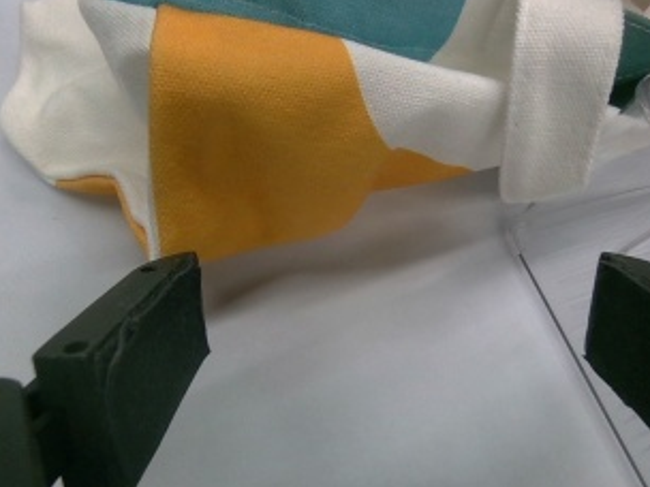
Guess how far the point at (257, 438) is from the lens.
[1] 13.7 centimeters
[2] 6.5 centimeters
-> [1]
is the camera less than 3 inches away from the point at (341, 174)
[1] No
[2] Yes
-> [1]
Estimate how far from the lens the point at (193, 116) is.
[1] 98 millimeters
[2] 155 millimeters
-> [1]
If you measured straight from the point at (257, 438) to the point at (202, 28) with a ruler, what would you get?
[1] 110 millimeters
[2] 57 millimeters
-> [1]
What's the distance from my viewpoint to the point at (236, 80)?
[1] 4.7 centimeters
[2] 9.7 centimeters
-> [2]
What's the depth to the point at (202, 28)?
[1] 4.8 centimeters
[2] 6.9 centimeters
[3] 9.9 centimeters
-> [3]
